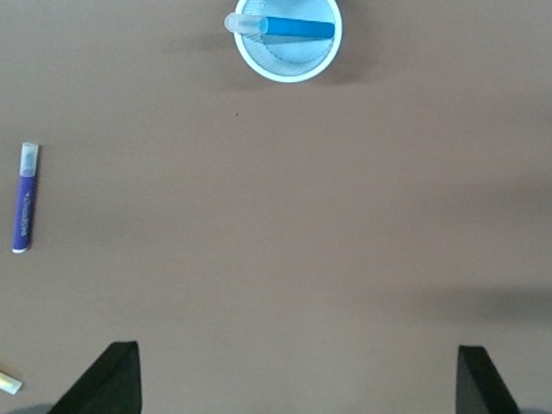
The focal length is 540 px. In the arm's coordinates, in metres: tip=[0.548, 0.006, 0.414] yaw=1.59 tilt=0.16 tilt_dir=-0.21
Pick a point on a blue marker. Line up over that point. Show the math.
Blue marker: pixel (297, 31)
Where the gripper would land: (338, 114)
Gap right in the image ~ -0.035 m
Gap up in the image ~ 0.086 m
Image right, in the arm's axes = (cos(yaw), sin(yaw)) = (cos(1.59), sin(1.59)) = (-0.019, 1.000)
Image up, in the arm's axes = (-sin(yaw), cos(yaw)) = (-1.000, -0.019)
Move = gap right * image right + gap up * image up = -0.035 * (-0.019, 1.000) + 0.086 * (-1.000, -0.019) = (-0.085, -0.037) m
Target = tip + move = (0.548, 0.006) + (-0.085, -0.037) = (0.463, -0.031) m
Distance to move = sqrt((-0.085)**2 + (-0.037)**2) = 0.093 m
Lined up to begin with (within 0.02 m)? 0.093 >= 0.02, so no
